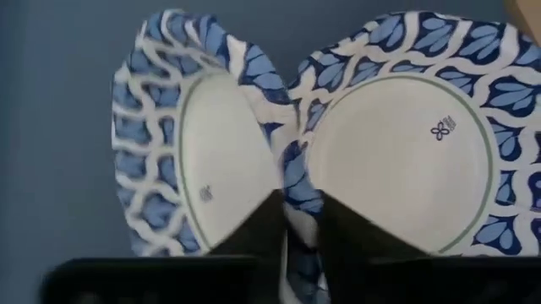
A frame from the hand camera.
**Which object, point x=494, y=42 or point x=45, y=80, has more distance to the camera?**
point x=45, y=80

**how far apart point x=407, y=59 and point x=223, y=183
In meters, please. No need to be exact.**
0.14

**What distance separates point x=399, y=204 from the camera (meters)? No need to be exact.**
0.20

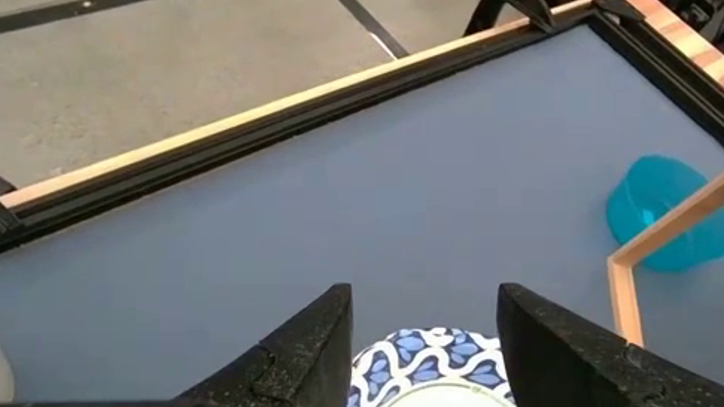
**Which object, point x=662, y=292 or point x=20, y=40, has more distance to the camera?**
point x=20, y=40

**how far apart point x=210, y=157 and point x=20, y=40
In meters, please. No need to be exact.**
1.58

**What distance separates point x=66, y=143 from the camera (meters)? No need to be exact.**
1.40

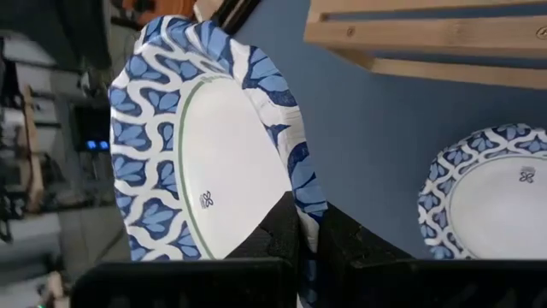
**Which object, point x=26, y=281 or point x=419, y=189, has more distance to the camera?**
point x=26, y=281

**how far apart point x=220, y=197 and point x=67, y=96
In meters, please. No need to be exact.**
4.40

**What distance separates point x=498, y=102 from the camera (meters)? No need to be exact.**
0.32

